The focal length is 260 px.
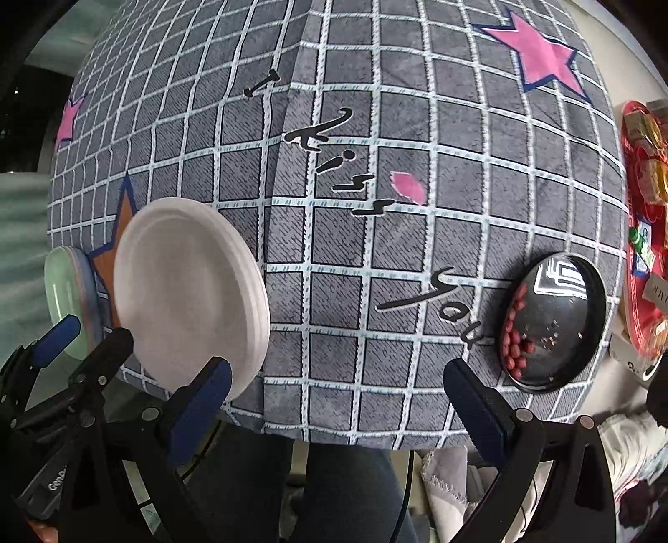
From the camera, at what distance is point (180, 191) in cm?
18.2

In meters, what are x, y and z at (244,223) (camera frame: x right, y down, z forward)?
(-0.070, -0.043, 0.181)

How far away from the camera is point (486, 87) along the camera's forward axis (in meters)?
0.13

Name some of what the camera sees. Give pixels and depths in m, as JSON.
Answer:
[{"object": "counter", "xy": [334, 250], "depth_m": 0.175}]

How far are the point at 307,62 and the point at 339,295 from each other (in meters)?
0.18

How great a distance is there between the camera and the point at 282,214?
17.2 centimetres

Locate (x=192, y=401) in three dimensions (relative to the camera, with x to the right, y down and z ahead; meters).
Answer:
(-0.051, 0.042, 0.073)

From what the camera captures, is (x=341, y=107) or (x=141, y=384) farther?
(x=141, y=384)

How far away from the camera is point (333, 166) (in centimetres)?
16.3

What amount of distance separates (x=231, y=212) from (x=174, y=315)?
0.326 feet

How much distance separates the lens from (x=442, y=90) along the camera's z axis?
0.457ft

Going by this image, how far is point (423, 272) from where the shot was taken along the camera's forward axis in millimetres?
171

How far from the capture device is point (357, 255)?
17.3 centimetres

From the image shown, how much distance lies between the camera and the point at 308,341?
0.19 m

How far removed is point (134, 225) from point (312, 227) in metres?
0.14

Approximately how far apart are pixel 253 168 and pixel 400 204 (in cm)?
11.1
